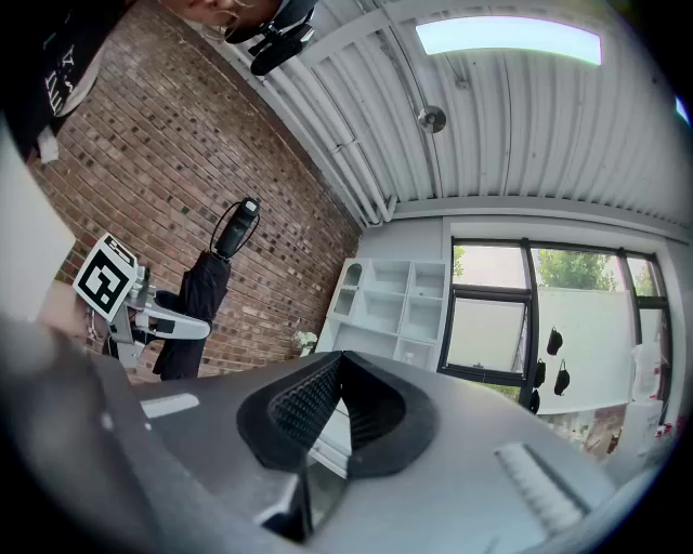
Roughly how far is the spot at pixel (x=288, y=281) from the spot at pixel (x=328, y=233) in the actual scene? About 65.8 cm
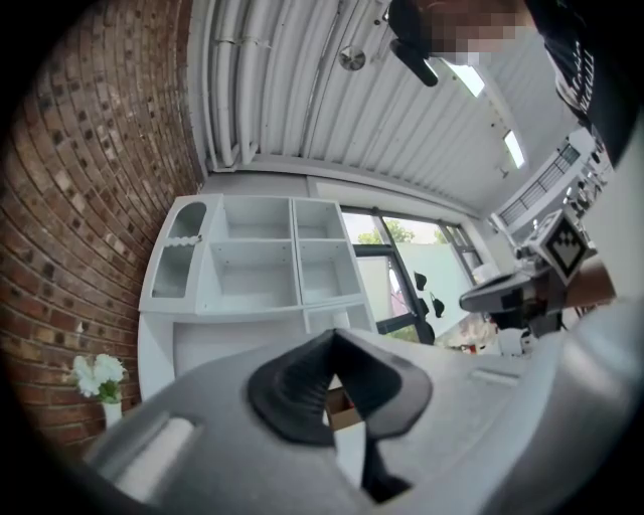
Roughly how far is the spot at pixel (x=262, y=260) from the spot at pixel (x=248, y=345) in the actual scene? About 45.1 cm
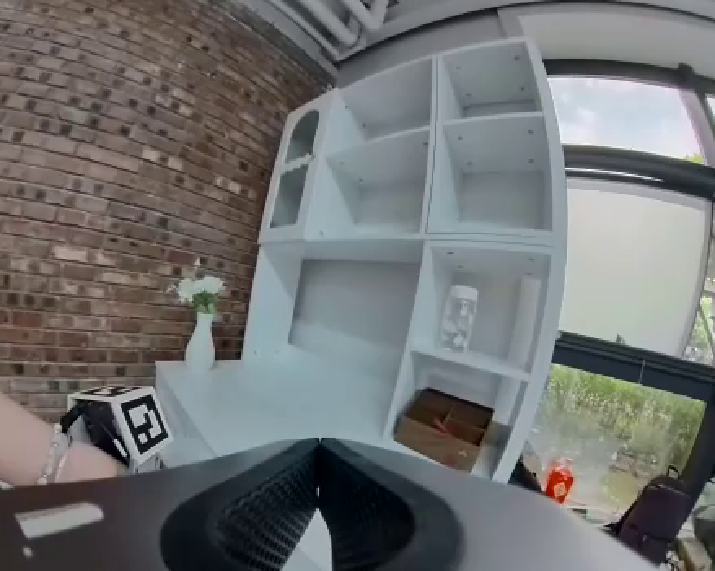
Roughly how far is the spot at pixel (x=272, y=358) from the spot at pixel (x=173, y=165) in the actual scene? About 89.9 cm
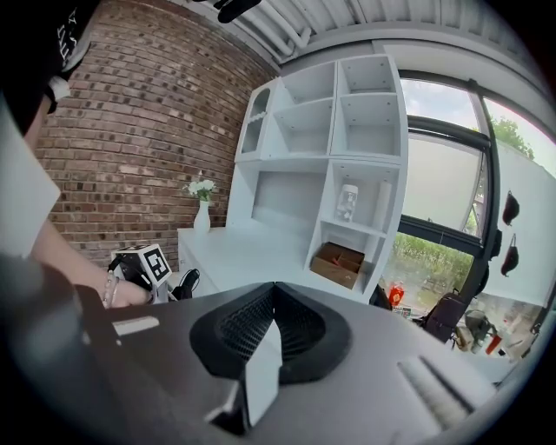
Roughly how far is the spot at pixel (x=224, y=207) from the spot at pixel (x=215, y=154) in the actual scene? About 42.8 cm
